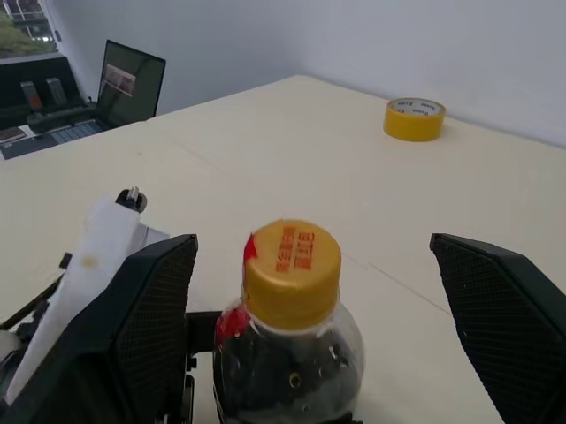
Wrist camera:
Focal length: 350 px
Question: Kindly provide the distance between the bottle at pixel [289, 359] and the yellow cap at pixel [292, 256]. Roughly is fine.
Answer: approximately 3 cm

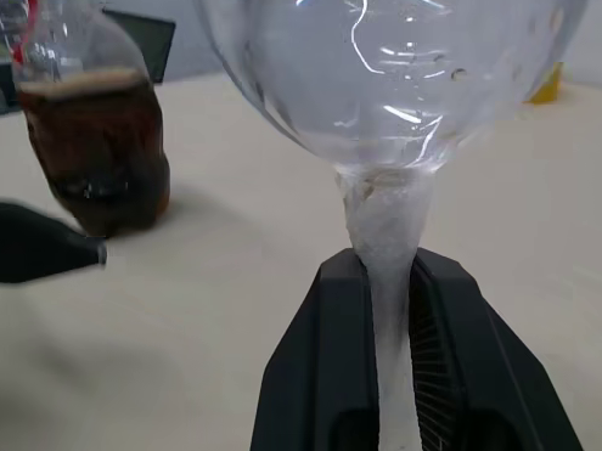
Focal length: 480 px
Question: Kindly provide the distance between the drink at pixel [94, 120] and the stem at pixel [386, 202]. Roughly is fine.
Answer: approximately 24 cm

